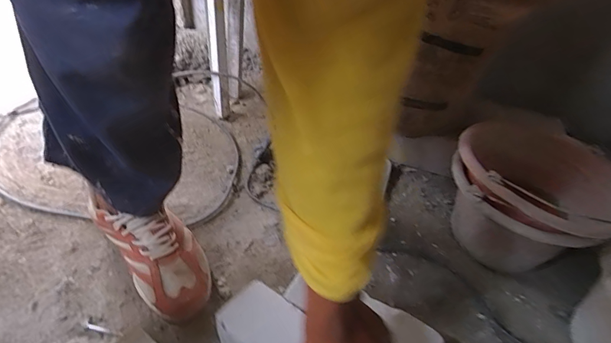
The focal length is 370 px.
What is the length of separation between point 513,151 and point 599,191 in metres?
0.146

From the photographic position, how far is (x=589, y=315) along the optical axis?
20.70 inches

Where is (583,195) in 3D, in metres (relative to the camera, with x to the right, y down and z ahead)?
(0.449, 0.040, 0.603)

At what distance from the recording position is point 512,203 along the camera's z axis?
53.4 cm

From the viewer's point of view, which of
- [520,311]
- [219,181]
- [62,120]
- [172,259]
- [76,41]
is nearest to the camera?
[76,41]

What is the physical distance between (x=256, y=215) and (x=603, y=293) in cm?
52.8

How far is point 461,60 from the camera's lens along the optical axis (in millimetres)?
581

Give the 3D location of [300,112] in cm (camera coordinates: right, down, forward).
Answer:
(-0.4, -3.5, 21.8)

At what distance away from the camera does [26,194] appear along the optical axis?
67.2cm

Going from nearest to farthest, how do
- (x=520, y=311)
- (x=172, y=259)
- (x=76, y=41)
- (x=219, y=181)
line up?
1. (x=76, y=41)
2. (x=172, y=259)
3. (x=520, y=311)
4. (x=219, y=181)

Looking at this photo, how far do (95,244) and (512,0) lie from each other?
76.3 cm

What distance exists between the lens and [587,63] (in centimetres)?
111.5

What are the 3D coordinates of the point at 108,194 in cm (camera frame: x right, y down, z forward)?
(-26.7, 3.1, 48.8)

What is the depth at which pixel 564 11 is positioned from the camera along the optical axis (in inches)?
41.16

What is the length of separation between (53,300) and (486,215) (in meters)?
0.662

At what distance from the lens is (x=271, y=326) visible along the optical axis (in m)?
0.437

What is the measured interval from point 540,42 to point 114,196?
4.161 feet

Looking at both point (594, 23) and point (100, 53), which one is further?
point (594, 23)

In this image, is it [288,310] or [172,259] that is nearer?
[288,310]

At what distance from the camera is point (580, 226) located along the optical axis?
476 mm

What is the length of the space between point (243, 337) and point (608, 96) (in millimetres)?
1271

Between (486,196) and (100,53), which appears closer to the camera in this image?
(100,53)

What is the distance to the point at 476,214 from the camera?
584 millimetres
